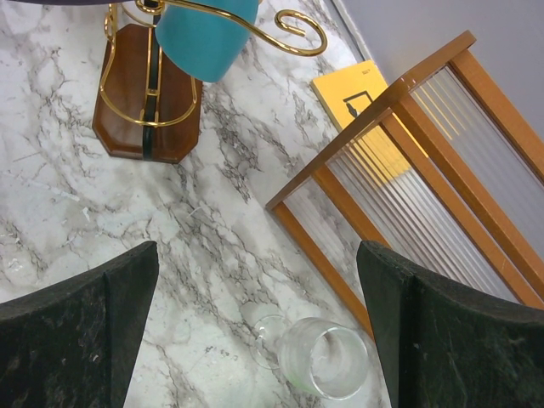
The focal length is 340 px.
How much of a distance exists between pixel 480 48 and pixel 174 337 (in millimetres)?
590

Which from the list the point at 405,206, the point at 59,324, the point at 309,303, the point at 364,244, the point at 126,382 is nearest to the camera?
the point at 59,324

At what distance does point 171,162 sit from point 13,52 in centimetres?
25.2

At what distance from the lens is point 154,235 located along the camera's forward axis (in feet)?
1.424

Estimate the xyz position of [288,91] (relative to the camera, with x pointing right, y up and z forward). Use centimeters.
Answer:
(2.5, 19.4, 56.8)

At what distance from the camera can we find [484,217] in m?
0.230

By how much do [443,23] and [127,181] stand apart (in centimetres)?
53.7

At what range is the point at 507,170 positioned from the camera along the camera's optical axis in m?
0.273

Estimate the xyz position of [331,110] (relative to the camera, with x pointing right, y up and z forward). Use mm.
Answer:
(98, 161, 571)

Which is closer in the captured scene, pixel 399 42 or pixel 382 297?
pixel 382 297

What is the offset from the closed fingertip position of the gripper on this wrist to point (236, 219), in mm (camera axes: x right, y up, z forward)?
(-45, -2, 326)

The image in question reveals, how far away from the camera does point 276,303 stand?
0.461m

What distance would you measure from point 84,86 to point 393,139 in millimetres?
418

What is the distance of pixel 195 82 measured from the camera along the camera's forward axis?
1.655 ft

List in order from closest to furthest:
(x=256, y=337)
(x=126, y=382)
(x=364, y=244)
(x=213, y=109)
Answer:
(x=126, y=382) < (x=364, y=244) < (x=256, y=337) < (x=213, y=109)

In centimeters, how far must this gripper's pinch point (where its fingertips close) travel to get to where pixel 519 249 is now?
19.4

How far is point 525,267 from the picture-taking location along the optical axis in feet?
0.750

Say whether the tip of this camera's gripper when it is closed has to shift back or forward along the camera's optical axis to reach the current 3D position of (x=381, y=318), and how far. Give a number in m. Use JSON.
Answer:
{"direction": "back", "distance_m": 0.029}

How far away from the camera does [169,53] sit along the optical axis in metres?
0.332

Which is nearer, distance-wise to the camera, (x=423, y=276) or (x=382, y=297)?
(x=423, y=276)

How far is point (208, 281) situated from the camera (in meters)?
0.440

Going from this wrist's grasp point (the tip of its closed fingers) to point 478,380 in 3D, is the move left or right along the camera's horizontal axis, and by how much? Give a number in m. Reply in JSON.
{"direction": "right", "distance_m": 0.049}

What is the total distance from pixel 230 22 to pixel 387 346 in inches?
11.65

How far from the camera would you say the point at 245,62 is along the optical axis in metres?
0.556

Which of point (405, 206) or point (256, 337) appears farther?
point (405, 206)

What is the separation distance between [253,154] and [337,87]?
20.7 centimetres

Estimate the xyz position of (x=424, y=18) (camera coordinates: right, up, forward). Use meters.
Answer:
(0.250, 0.310, 0.548)
